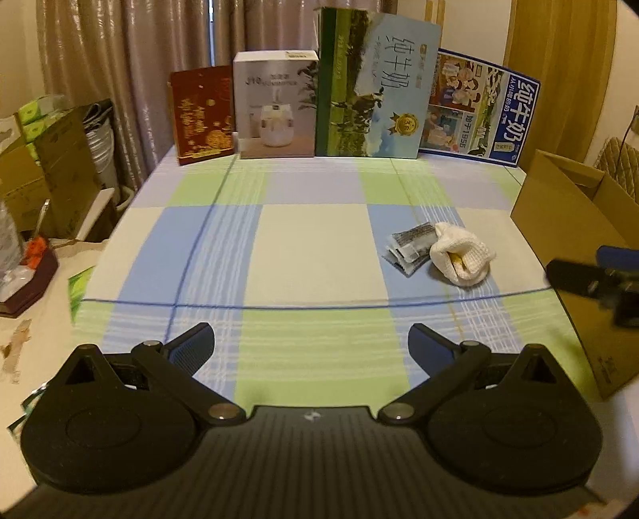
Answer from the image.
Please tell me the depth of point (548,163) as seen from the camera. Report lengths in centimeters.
Approximately 30.9 centimeters

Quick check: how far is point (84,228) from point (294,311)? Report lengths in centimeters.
Approximately 102.2 centimeters

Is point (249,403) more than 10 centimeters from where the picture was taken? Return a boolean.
True

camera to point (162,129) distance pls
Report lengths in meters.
Approximately 1.261 meters

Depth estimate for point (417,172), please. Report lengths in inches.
Approximately 19.7 inches

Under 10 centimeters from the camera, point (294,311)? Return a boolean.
False

